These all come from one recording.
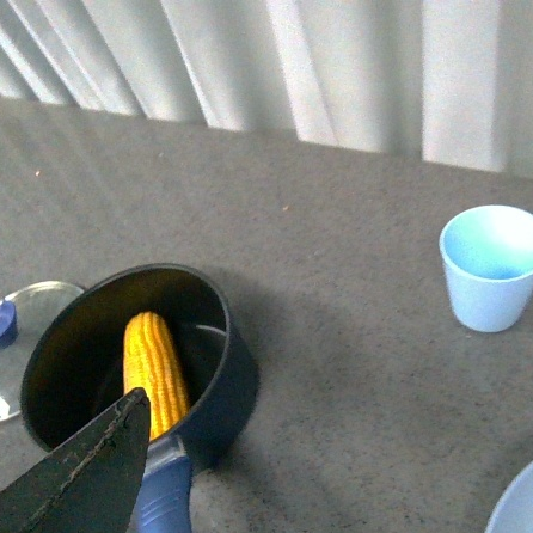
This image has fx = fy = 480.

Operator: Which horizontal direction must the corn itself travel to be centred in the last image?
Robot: right
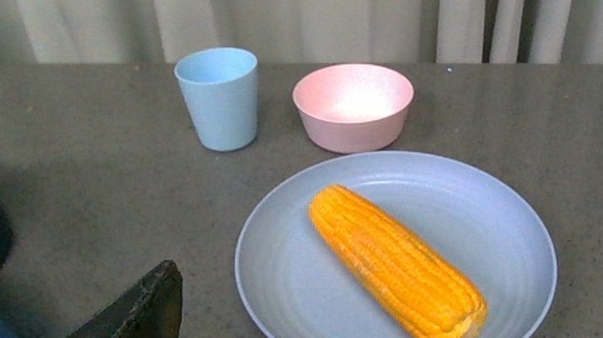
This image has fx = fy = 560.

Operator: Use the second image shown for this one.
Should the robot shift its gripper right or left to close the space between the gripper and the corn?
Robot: right
